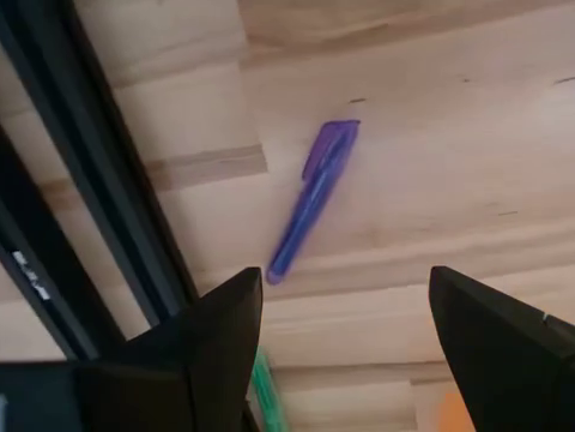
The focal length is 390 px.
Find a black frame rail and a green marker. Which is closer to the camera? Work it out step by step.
Black frame rail: at (84, 180), depth: about 15.4 cm
Green marker: at (267, 390), depth: about 22.2 cm
Compare the depths: 15.4 < 22.2
Answer: black frame rail
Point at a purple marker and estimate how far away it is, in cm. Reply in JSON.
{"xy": [315, 197], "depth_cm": 16.9}
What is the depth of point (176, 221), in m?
0.18
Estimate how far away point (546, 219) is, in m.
0.17
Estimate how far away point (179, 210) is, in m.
0.18
